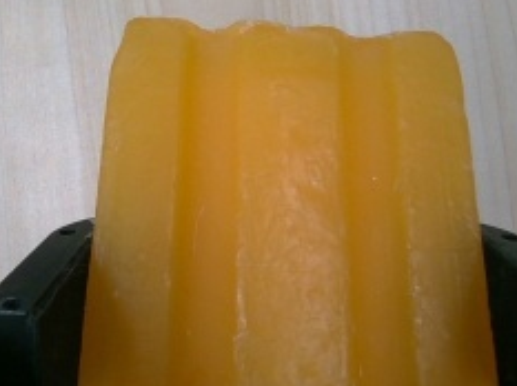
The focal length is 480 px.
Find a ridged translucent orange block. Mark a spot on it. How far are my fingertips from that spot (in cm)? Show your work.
Where the fingertips would meet: pixel (270, 238), depth ~ 11.2 cm
Ridged translucent orange block: pixel (289, 353), depth ~ 7.4 cm
Ahead = object depth - fingertip depth = 7.4 - 11.2 = -3.8 cm
Right of the fingertips ~ 0.0 cm
Down from the fingertips ~ 1.6 cm
Straight-line distance = sqrt(ahead**2 + right**2 + down**2) = sqrt((-3.8)**2 + 0.0**2 + 1.6**2) = 4.1 cm
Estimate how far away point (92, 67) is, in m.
0.184
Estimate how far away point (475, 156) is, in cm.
17.9
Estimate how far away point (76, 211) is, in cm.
18.1
